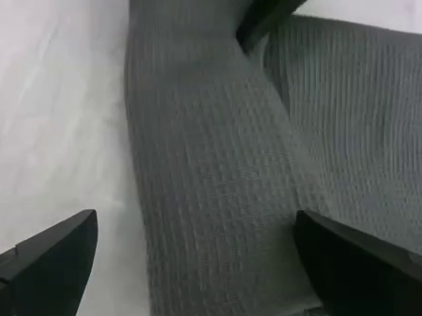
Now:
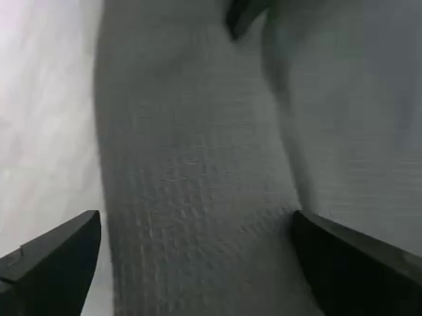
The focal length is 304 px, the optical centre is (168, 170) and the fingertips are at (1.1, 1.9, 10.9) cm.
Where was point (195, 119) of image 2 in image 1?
[214, 123]
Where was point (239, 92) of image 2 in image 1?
[253, 100]
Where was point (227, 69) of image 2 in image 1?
[242, 81]
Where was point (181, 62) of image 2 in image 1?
[201, 72]
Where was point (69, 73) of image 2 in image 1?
[91, 74]
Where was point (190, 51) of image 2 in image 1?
[210, 63]
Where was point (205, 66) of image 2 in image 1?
[221, 75]
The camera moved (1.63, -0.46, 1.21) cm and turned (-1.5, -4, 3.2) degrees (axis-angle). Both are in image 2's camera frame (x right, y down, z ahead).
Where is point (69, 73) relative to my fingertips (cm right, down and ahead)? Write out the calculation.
Match in image 1: (91, 74)
Lens distortion: small
Corrected for the turn = (91, 74) rotated by (1.5, 4, -3.2) degrees = (107, 71)
Shift in x = 107 − 69 = 38 px
Pixels from centre = 107 − 168 = -61 px
Depth = (focal length × move right − pixels from centre × move ahead) ÷ shift = (304 × 1.63 − (-61) × 1.21) ÷ 38 = (495.52 − (-73.81)) ÷ 38 = 569.33 ÷ 38 = 15.0 cm
Right of the camera = (x − centre x) × depth ÷ focal length = (69 − 168) × 15.0 ÷ 304 = -4.9 cm
Down from the camera = (y − centre y) × depth ÷ focal length = (73 − 170) × 15.0 ÷ 304 = -4.8 cm
Offset = (right, down, depth) − fingertips = (-4.9, -4.8, 15.0) − (1.1, 1.9, 10.9) = (-6.0, -6.7, 4.1) cm
If I closed now, would that point be between the fingertips? no
